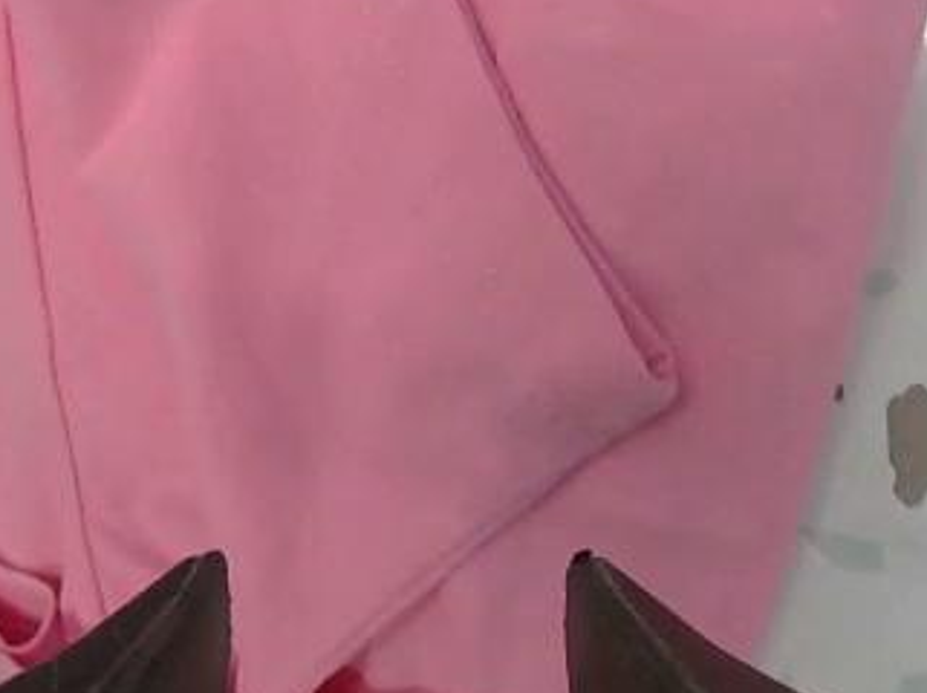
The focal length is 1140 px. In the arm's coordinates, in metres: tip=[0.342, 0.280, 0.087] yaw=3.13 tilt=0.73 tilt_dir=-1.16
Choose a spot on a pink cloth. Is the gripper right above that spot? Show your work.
Pink cloth: at (327, 157)
Going straight down, the gripper lands at: (513, 477)
Error right in the picture ≈ -0.036 m
Error up in the picture ≈ 0.057 m
Picture right, in the arm's axes = (cos(yaw), sin(yaw)) = (cos(3.13), sin(3.13)) = (-1.000, 0.012)
Picture up, in the arm's axes = (-sin(yaw), cos(yaw)) = (-0.012, -1.000)
Move = error right × picture right + error up × picture up = -0.036 × (-1.000, 0.012) + 0.057 × (-0.012, -1.000) = (0.035, -0.057) m
Target = tip + move = (0.342, 0.280) + (0.035, -0.057) = (0.377, 0.223) m
Length of the move = √(0.035² + (-0.057)²) = 0.067 m
Lined up (within 0.02 m)? 0.067 ≥ 0.02, so no
